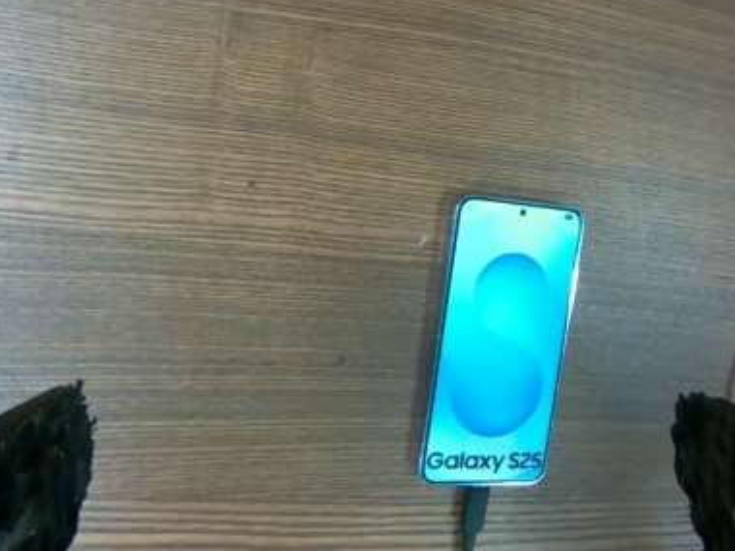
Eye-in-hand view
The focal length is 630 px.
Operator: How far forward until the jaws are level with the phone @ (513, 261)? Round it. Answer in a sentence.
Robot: The approach depth from the fingertips to the phone @ (513, 261) is about 20 cm.
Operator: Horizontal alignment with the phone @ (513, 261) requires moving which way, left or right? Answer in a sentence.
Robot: Horizontally, the phone @ (513, 261) is offset from the gripper to the right.
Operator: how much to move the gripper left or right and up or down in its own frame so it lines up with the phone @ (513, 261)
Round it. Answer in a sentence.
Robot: The alignment correction needed for the phone @ (513, 261) in the gripper's own frame is 6 cm right and 9 cm down.
